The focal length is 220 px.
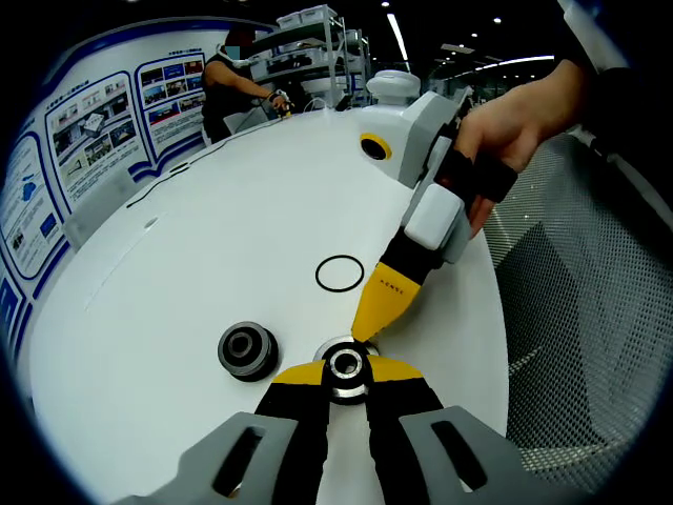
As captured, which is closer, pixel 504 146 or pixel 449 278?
pixel 504 146

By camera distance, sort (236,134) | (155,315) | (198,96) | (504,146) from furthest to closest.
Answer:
(198,96), (236,134), (155,315), (504,146)

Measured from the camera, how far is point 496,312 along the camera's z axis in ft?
0.496

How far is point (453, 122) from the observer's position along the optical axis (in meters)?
0.118

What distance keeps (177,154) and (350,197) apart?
2.444 metres

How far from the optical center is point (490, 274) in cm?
18.2

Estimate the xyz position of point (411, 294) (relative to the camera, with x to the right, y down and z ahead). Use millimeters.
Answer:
(37, 19, 115)

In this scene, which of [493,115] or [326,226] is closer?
[493,115]

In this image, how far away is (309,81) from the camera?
254.5 cm

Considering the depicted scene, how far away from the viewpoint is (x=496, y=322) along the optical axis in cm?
14.5

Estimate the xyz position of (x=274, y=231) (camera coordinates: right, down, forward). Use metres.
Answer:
(-0.082, -0.032, 0.259)

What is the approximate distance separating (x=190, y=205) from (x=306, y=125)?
0.704 meters

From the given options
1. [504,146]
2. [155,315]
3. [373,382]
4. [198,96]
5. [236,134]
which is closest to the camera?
[373,382]

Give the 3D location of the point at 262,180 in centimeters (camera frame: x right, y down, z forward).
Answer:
(-15.5, -15.1, 39.3)

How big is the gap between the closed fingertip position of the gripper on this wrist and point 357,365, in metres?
0.006

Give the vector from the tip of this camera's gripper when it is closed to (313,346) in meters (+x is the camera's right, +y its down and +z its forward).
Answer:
(-0.024, 0.005, 0.035)

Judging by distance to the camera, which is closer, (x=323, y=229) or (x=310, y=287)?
(x=310, y=287)

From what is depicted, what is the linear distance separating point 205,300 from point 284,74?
258.6 cm

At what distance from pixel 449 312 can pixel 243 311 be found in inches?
6.80

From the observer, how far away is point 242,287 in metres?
0.198

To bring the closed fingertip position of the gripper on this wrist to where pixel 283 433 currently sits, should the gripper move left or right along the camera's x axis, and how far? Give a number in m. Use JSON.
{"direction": "left", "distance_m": 0.021}

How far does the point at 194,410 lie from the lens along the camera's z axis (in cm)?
10.9

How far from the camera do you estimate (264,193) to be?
349mm

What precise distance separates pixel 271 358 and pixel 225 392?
49 mm

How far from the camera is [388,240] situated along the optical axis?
229 mm

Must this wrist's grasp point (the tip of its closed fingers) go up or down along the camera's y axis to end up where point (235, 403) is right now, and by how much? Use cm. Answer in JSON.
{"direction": "down", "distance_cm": 4.3}

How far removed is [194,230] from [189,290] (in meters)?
0.137
